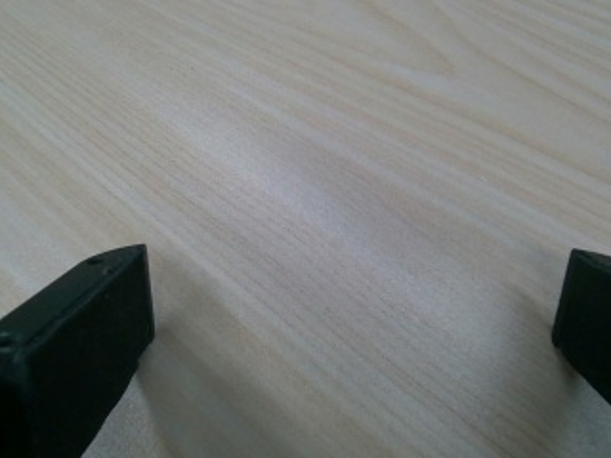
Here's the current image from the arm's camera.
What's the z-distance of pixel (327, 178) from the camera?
I'd say 120 millimetres.
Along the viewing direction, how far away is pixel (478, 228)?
Roughly 112 millimetres from the viewpoint.
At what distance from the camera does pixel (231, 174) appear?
Depth: 121 millimetres.
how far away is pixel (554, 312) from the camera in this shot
About 102 millimetres.
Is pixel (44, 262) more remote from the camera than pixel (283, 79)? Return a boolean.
False
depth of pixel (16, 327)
About 52 millimetres from the camera.
